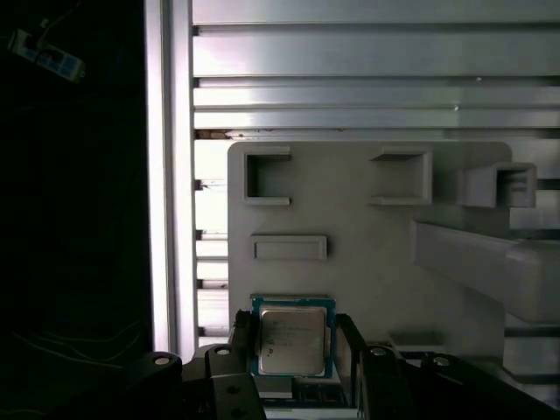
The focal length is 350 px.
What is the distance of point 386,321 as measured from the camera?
27.2 centimetres

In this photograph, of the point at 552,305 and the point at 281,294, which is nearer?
the point at 552,305

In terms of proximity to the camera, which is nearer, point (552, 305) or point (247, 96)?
point (552, 305)

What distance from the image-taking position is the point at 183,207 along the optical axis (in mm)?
277

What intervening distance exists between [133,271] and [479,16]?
111.9cm

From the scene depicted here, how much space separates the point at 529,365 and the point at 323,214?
20.9 centimetres

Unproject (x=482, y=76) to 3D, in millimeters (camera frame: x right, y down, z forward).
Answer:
(158, -108, 265)

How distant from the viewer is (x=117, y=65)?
1.078 meters

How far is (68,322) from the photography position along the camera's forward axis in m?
1.142

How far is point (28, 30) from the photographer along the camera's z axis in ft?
3.517

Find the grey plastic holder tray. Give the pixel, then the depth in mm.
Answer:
(367, 263), 269 mm

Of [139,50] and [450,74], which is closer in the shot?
[450,74]

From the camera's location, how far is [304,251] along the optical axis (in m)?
0.260

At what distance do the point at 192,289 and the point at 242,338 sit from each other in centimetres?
16.3

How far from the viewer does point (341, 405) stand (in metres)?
0.253

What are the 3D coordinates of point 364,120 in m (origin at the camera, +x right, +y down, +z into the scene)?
(0.067, -0.075, 0.270)

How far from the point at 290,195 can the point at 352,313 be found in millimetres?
104

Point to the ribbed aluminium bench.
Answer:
(350, 79)

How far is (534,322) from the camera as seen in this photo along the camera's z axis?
131 mm
